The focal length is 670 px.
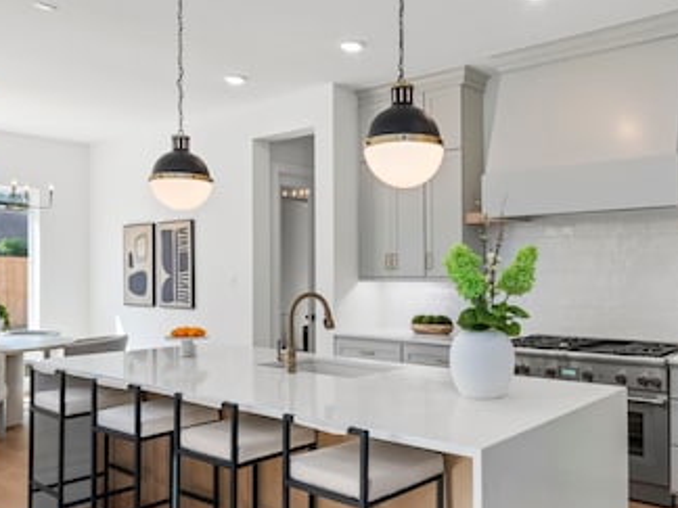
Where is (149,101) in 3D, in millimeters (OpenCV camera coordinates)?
(-1574, -1299, 6092)

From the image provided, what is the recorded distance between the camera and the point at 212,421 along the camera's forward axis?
120 inches

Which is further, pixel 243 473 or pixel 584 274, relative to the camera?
pixel 584 274

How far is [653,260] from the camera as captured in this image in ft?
13.2

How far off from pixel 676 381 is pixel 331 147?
10.1ft

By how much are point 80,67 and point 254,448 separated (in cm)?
371

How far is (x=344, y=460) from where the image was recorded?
2102 millimetres

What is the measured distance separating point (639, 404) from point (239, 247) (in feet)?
12.4

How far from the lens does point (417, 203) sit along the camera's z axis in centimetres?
499

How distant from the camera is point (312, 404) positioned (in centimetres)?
227

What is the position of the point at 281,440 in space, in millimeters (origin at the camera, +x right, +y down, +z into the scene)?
(-204, 701, 2546)

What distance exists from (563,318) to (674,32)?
1940 mm

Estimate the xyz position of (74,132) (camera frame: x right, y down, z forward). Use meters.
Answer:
(-2.68, -1.25, 7.49)

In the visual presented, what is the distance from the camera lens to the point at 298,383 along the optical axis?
106 inches

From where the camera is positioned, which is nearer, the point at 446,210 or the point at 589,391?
the point at 589,391

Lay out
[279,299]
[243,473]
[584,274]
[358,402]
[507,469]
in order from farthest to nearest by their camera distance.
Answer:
[279,299] > [584,274] > [243,473] > [358,402] > [507,469]

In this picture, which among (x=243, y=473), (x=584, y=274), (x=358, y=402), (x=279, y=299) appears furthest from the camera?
(x=279, y=299)

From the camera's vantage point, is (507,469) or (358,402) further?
(358,402)

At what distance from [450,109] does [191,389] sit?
9.93 feet

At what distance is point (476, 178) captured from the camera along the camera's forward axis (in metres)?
4.82

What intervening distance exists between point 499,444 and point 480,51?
3.30 metres

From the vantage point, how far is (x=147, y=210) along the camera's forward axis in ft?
23.9

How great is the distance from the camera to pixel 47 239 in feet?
25.7
